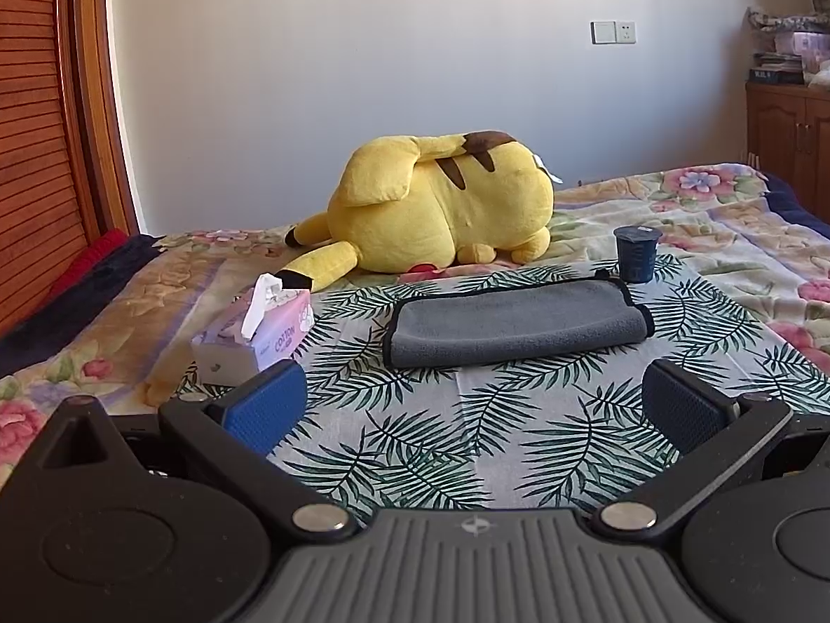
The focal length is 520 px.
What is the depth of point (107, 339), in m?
0.59
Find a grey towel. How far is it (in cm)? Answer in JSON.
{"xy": [576, 316], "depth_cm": 59.0}
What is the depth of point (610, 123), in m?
1.88
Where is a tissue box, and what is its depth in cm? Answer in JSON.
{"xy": [226, 357], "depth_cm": 49.6}
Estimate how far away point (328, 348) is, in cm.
59.1
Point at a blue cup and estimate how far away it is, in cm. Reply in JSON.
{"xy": [634, 240], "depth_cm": 67.9}
